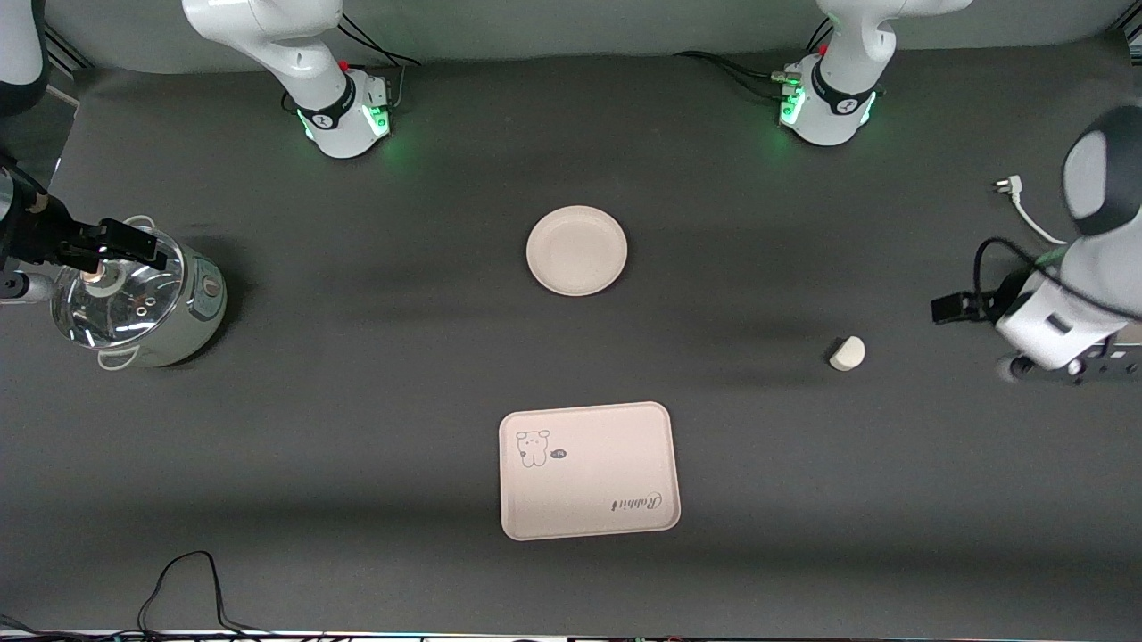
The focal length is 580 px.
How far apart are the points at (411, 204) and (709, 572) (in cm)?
90.6
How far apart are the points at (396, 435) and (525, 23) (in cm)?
90.8
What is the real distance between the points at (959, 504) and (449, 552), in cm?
85.6
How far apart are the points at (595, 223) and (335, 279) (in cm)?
53.4
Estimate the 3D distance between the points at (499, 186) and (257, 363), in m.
0.588
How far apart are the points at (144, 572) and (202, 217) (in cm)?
69.6
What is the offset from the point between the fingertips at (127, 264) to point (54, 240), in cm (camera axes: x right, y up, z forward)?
2.2, 1.2, -12.5
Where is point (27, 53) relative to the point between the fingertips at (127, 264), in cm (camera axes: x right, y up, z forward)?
11.0, 14.6, -25.0
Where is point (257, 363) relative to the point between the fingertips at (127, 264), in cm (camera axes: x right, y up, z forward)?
-5.0, -15.1, 39.1
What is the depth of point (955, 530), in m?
0.954
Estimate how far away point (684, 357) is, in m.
1.079
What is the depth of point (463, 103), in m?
1.305
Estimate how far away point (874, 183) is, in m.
1.190
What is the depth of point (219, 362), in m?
1.115
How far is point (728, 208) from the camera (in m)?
1.185
